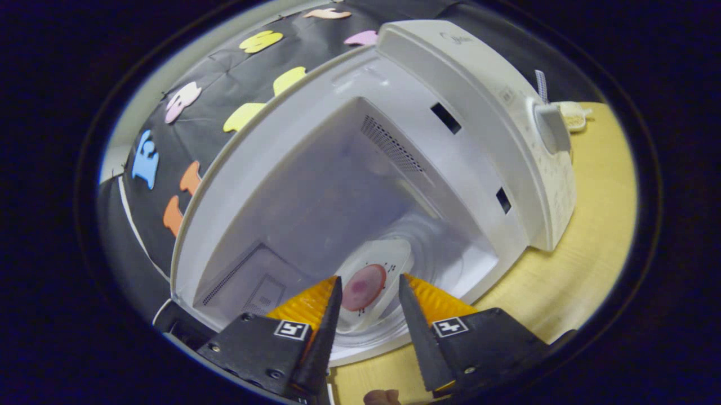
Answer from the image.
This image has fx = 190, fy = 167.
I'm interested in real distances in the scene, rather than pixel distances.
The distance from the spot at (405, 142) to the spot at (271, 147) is 8 cm.
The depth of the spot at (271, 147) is 8 cm.
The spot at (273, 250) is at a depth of 33 cm.
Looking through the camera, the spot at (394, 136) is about 10 cm away.
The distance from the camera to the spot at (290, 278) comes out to 33 cm.
